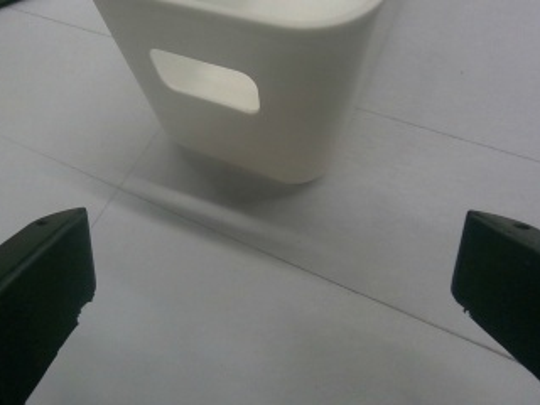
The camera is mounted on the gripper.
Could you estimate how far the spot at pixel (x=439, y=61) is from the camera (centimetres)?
21.7 centimetres.
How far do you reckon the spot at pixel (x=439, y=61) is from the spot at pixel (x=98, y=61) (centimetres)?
My estimate is 20.4 centimetres.
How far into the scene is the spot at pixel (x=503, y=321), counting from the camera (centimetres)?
Roughly 8.3 centimetres from the viewpoint.
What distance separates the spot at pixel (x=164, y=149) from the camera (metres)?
The spot at pixel (x=164, y=149) sits about 0.192 metres away.
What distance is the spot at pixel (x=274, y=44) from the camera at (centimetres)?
That's 9.6 centimetres.
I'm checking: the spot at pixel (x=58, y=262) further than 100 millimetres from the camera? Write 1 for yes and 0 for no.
0
